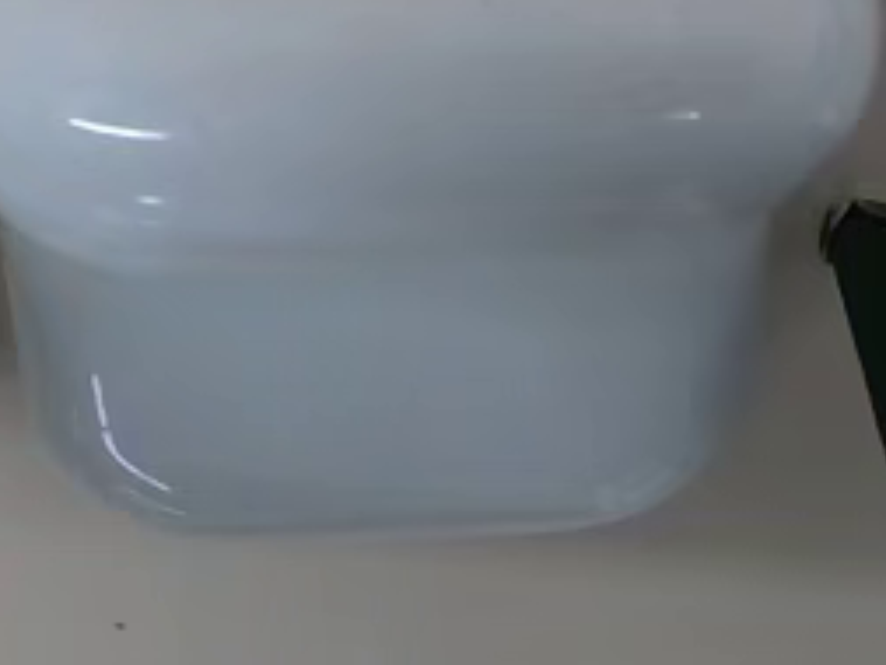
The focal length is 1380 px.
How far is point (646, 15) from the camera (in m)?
0.07
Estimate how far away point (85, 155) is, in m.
0.07
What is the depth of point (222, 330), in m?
0.09
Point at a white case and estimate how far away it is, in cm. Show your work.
Location: (404, 190)
Opposite edges: (0, 229), (804, 184)
Apparent size = √((804 - 0)² + (229 - 184)²) = 805 px
True size ≈ 4.3 cm
Distance = focal length × true size / apparent size = 1380 × 4.3 / 805 = 7.4 cm
